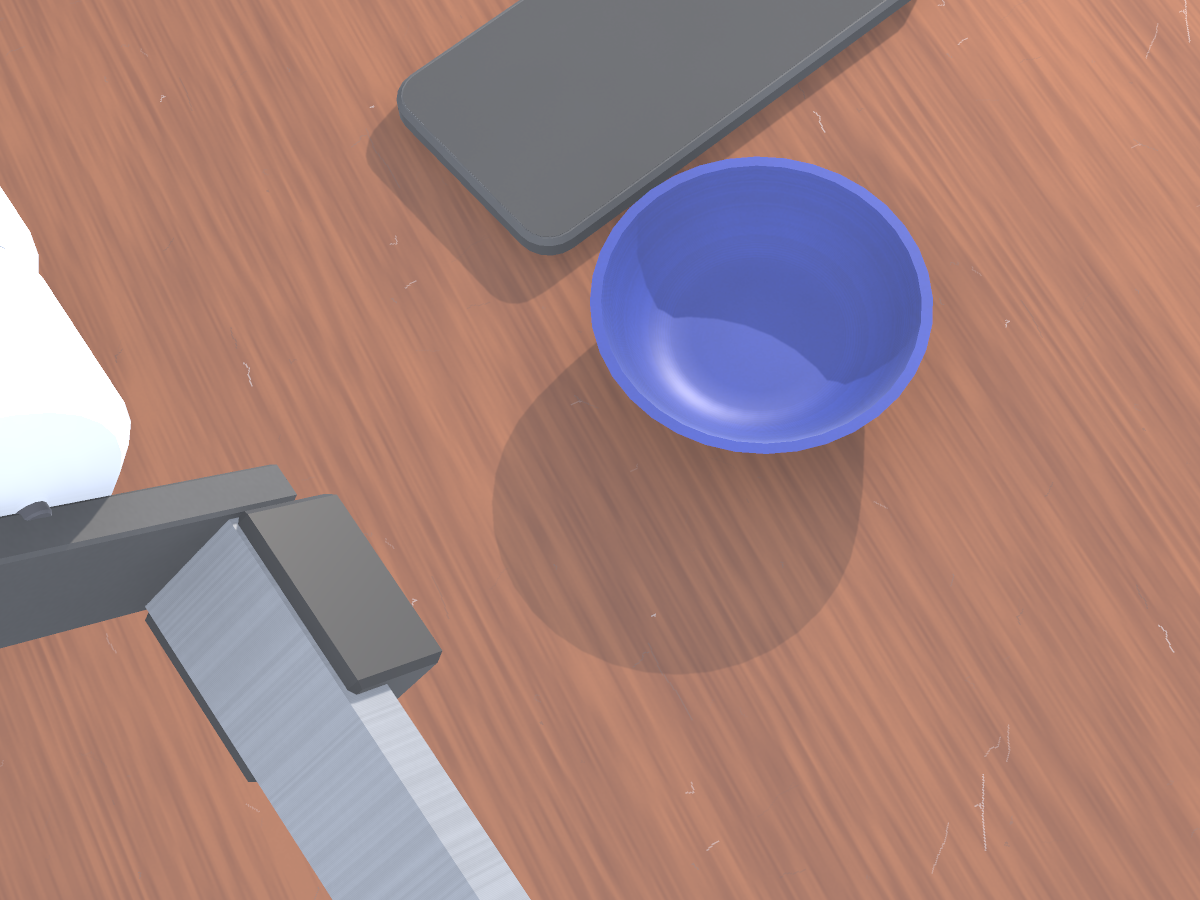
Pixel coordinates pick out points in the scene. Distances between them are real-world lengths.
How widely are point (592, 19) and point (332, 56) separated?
79 mm

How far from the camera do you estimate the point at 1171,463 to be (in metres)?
0.545

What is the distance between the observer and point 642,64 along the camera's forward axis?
0.597 meters

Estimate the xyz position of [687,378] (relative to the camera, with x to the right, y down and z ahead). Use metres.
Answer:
(0.024, -0.019, 0.556)

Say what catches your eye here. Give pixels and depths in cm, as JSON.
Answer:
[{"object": "bowl", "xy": [761, 305], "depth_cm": 56.5}]

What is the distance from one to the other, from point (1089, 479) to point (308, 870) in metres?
0.227

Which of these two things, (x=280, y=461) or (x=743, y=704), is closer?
(x=743, y=704)

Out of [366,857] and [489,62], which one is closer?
[366,857]

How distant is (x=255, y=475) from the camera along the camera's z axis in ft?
0.880

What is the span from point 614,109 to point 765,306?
76 millimetres

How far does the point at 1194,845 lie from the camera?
500 millimetres

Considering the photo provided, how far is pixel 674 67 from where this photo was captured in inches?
23.46

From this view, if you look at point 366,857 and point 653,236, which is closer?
point 366,857

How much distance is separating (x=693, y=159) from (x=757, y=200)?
0.030 meters

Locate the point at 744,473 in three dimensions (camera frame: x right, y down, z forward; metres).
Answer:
(0.039, 0.006, 0.547)

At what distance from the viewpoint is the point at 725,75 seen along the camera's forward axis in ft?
1.949

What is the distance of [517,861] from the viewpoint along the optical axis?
50.3cm

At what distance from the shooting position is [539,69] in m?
0.597
